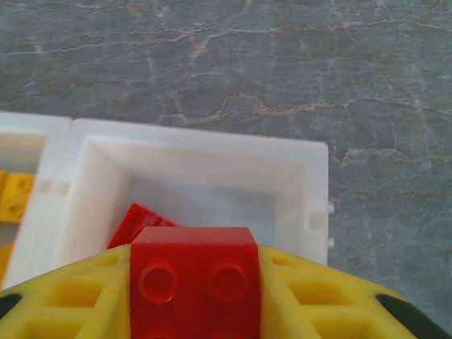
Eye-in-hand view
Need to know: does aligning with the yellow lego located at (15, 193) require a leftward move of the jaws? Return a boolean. true
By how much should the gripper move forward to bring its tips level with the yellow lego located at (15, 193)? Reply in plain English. Looking down the gripper's axis, the fingertips are behind the yellow lego located at (15, 193) by 10.0 cm.
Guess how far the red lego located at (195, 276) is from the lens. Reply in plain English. The red lego located at (195, 276) appears at a camera distance of 7.7 cm.
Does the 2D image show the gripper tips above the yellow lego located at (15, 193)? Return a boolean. False.
